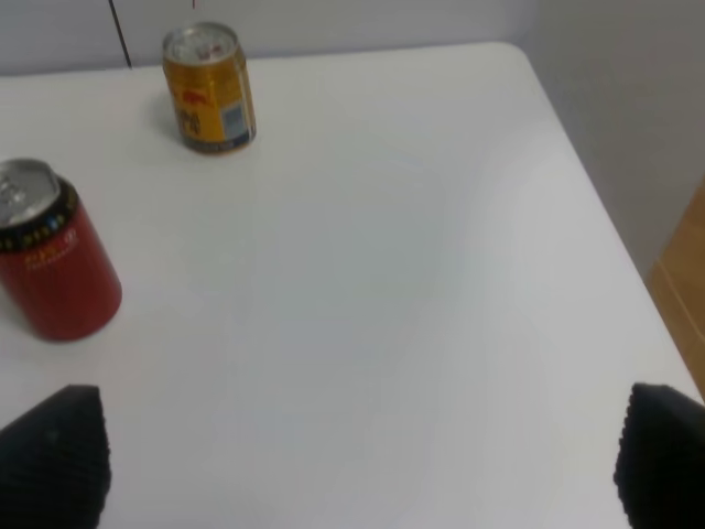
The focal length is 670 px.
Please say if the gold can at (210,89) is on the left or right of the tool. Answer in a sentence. It's left for the gold can at (210,89).
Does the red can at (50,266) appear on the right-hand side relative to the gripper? nope
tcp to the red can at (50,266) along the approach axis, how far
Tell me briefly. Close to 0.266 m.
